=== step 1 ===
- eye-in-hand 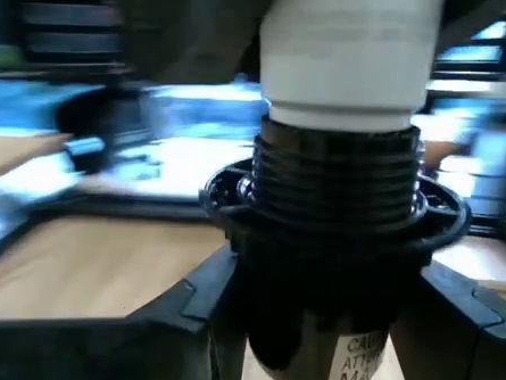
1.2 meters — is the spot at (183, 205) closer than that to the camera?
yes

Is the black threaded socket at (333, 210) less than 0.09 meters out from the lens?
yes

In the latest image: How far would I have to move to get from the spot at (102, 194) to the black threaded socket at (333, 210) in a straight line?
0.657 meters

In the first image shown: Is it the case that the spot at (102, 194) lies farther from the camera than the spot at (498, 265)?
yes

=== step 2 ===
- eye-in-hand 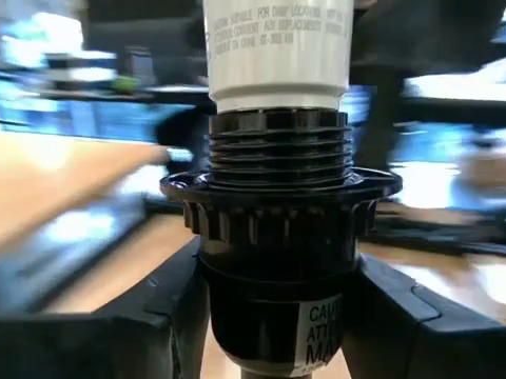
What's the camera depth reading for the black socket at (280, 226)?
0.069 meters

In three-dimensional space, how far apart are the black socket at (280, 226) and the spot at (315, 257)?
0.011 meters

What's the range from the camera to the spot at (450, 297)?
0.455 meters

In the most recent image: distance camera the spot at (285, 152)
0.071 meters

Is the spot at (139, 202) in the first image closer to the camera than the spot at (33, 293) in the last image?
no

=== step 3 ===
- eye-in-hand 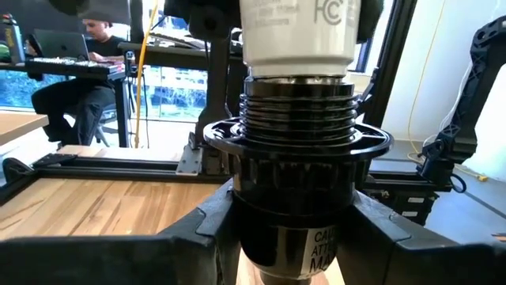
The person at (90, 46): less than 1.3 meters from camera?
no

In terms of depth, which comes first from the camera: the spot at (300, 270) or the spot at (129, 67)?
the spot at (300, 270)

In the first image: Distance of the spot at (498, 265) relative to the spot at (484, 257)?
0.022 meters

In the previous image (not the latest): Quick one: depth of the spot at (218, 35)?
0.072 meters

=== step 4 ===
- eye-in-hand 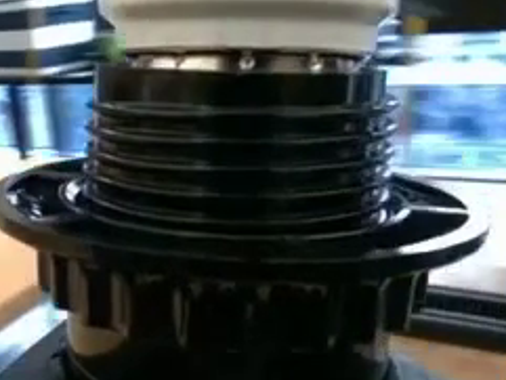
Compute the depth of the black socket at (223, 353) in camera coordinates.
0.070 meters

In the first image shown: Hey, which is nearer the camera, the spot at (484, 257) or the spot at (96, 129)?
the spot at (484, 257)

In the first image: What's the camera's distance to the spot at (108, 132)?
2.291 meters

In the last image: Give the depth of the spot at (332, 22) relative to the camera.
0.072 meters

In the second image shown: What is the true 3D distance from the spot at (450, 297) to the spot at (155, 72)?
2.259 meters

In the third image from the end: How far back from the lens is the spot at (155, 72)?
2.289 meters

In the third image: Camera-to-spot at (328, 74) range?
0.069 meters

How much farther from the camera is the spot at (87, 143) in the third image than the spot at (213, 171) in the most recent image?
2.045 meters

